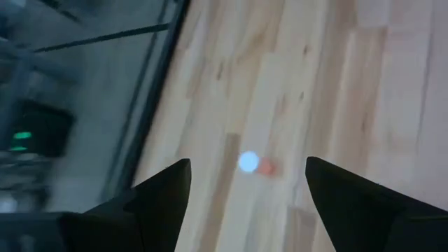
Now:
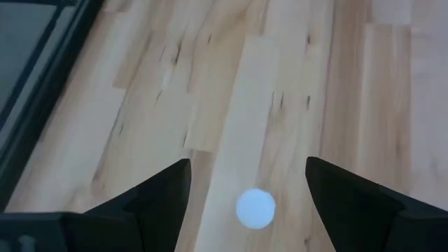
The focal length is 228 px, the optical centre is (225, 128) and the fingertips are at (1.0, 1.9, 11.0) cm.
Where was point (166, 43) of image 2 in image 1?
[213, 65]
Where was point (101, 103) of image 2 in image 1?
[179, 109]
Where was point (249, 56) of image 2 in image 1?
[264, 68]
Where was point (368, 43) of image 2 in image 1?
[350, 44]
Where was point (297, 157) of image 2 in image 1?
[292, 135]
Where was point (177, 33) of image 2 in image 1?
[219, 57]
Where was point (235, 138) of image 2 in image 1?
[254, 125]
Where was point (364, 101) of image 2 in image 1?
[342, 92]
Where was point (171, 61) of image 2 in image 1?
[216, 77]
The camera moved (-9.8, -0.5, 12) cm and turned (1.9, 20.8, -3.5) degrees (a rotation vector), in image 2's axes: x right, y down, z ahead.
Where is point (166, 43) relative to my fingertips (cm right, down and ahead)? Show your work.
In image 1: (213, 65)
Lens distortion: small
With the camera's turn undone = (213, 65) rotated by (-1.9, -20.8, 3.5) degrees = (129, 65)
Parallax in x = 129 - 166 = -37 px
Pixels from centre = 129 - 225 = -96 px
Depth = (focal length * move right - pixels from centre * move ahead) / parallax = (228 * (-9.8) - (-96) * 12) / (-37) = (-2234.4 - (-1152)) / (-37) = -1082.4 / (-37) = 29.3 cm
Right of the camera ~ -7.7 cm
Down from the camera ~ -11.0 cm
Offset = (right, down, depth) - fingertips = (-7.7, -11.0, 29.3) - (1.0, 1.9, 11.0) = (-8.7, -12.9, 18.3) cm
Between the fingers? no
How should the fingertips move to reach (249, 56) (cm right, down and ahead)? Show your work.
In image 1: (264, 68)
Lens distortion: small
With the camera's turn undone = (264, 68) rotated by (-1.9, -20.8, 3.5) degrees = (184, 76)
Parallax in x = 184 - 249 = -65 px
Pixels from centre = 184 - 225 = -41 px
Depth = (focal length * move right - pixels from centre * move ahead) / parallax = (228 * (-9.8) - (-41) * 12) / (-65) = (-2234.4 - (-492)) / (-65) = -1742.4 / (-65) = 26.8 cm
Right of the camera = (x - centre x) * depth / focal length = (249 - 225) * 26.8 / 228 = 2.8 cm
Down from the camera = (y - centre y) * depth / focal length = (56 - 128) * 26.8 / 228 = -8.5 cm
Offset = (right, down, depth) - fingertips = (2.8, -8.5, 26.8) - (1.0, 1.9, 11.0) = (1.8, -10.4, 15.8) cm
Between the fingers? no
